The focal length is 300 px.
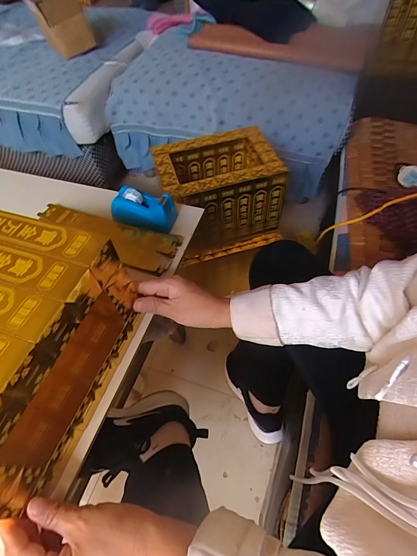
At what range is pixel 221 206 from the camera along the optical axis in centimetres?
75.8

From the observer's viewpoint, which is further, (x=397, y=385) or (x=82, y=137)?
(x=82, y=137)

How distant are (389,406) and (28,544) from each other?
0.354 metres

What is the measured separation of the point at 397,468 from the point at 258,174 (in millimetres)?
635

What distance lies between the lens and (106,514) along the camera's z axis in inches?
11.23

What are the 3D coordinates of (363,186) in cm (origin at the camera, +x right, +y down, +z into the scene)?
(45.2, -26.8, 88.3)

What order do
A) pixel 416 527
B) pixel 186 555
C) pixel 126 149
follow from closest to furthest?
1. pixel 416 527
2. pixel 186 555
3. pixel 126 149

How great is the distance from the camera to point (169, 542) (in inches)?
10.99

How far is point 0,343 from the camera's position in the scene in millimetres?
259

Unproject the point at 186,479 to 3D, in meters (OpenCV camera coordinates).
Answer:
(-0.033, 0.313, 0.469)

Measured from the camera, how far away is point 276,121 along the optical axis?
103.1 centimetres

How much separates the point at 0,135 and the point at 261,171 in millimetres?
1158

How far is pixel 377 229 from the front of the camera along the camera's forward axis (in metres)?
0.773

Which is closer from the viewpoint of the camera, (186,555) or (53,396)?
(186,555)

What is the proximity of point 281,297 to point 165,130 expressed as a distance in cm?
96.5

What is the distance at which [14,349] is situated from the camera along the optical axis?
10.04 inches

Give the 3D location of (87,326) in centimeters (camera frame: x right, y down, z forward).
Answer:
(-16.4, 6.6, 40.9)

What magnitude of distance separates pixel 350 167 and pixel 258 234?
36.5 cm

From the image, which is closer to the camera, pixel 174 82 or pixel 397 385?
pixel 397 385

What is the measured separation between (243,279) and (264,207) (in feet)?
0.977

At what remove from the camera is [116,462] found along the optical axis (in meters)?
0.469

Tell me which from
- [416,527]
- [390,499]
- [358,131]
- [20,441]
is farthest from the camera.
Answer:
[358,131]

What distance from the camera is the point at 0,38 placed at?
127.3 centimetres
